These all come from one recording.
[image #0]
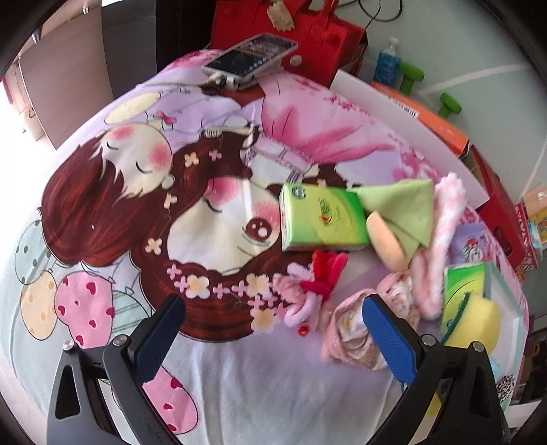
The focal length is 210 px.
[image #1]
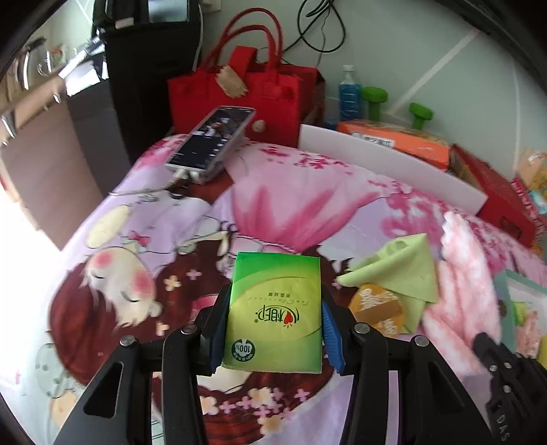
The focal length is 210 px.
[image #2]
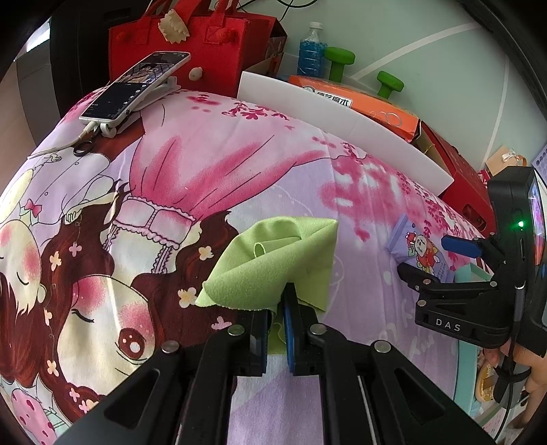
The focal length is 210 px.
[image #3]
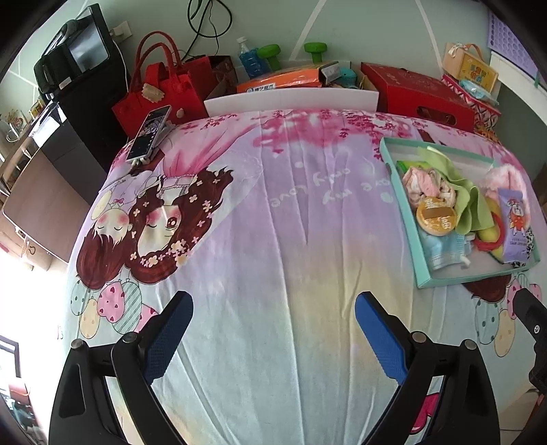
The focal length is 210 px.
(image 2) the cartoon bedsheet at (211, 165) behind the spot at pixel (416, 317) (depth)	2 in
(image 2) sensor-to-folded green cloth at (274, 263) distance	4 in
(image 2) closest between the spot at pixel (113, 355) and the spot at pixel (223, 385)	the spot at pixel (223, 385)
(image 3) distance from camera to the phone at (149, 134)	15 in
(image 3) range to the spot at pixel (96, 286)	9 in
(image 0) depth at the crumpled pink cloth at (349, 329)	5 in
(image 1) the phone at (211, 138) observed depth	11 in
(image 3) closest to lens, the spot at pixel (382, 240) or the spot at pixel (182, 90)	the spot at pixel (382, 240)
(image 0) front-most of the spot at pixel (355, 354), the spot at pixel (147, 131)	the spot at pixel (355, 354)
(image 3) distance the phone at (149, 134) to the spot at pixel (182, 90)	5 in
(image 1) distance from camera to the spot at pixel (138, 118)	13 in
